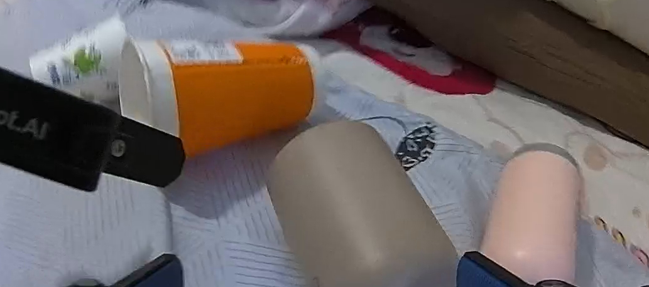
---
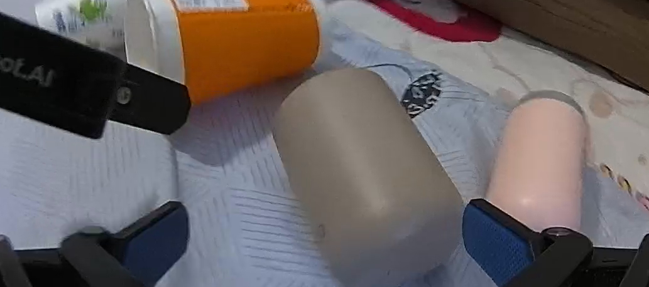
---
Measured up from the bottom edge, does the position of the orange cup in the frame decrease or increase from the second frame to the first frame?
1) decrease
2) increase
1

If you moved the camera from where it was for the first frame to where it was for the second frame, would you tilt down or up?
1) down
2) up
1

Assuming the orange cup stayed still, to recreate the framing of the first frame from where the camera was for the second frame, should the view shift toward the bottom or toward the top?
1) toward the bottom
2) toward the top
2

